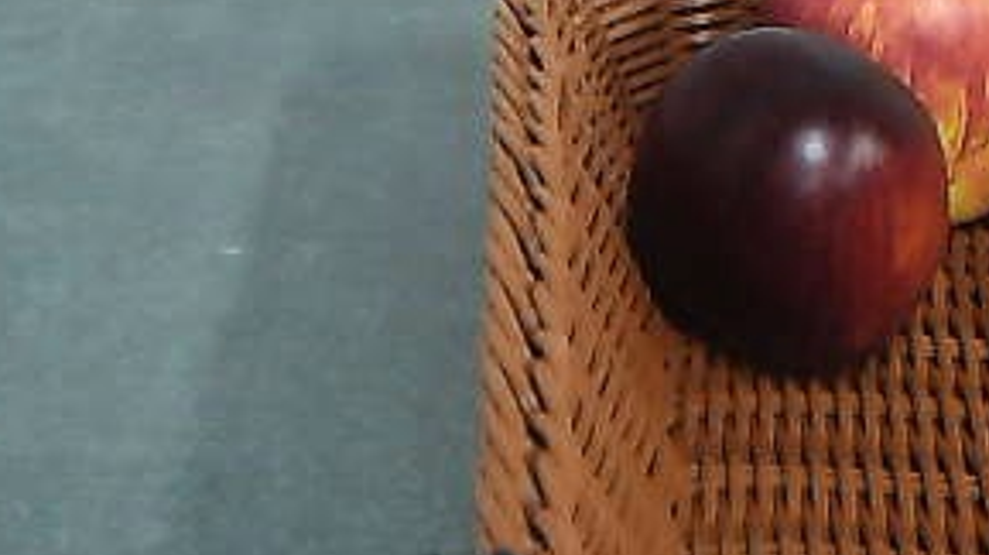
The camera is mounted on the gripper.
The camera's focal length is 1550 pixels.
Wider than 4 cm? I mean the dark red-purple fruit. True or false?
true
